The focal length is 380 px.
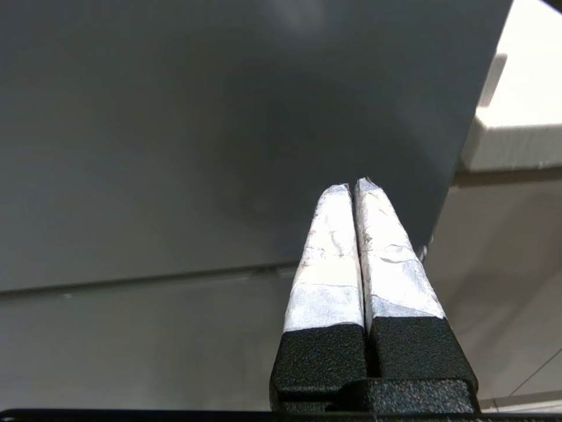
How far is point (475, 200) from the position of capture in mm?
321

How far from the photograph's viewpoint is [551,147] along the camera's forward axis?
0.272 m

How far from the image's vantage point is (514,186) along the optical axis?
0.310 metres

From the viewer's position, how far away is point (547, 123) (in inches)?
10.19

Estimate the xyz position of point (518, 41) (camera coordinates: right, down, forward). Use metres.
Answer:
(0.230, -0.164, 0.347)

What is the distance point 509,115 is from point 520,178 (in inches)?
2.71

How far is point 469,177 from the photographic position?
0.984 feet

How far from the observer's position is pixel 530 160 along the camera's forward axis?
0.916 ft

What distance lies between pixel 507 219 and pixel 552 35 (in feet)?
0.633

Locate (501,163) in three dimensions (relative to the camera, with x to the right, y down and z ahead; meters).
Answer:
(0.172, -0.037, 0.280)

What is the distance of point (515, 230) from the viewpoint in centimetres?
35.6

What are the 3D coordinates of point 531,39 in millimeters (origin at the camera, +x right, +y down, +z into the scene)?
(246, -169, 350)

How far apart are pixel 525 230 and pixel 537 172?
0.275 ft

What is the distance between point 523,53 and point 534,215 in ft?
0.501

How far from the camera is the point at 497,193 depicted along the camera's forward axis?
0.317 m

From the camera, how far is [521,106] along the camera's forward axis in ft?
0.892
